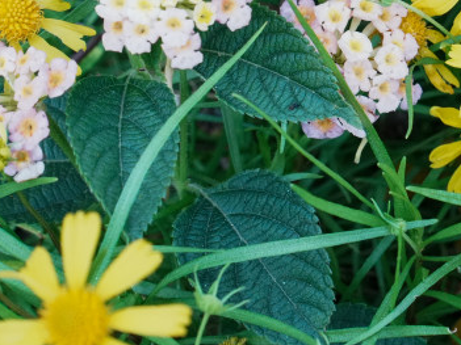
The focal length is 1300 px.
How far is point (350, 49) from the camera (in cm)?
31.8
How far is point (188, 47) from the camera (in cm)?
30.3
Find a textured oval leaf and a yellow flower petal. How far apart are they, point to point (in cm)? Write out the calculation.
Textured oval leaf: pixel (271, 276), depth: about 31.1 cm
Yellow flower petal: pixel (153, 320), depth: about 26.3 cm
Offset across the image: about 2.0 cm
Depth offset = 31.1 - 26.3 = 4.8 cm
Distance = sqrt(offset across the image^2 + depth offset^2) = sqrt(2.0^2 + 4.8^2) = 5.2 cm
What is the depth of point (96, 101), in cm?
31.2
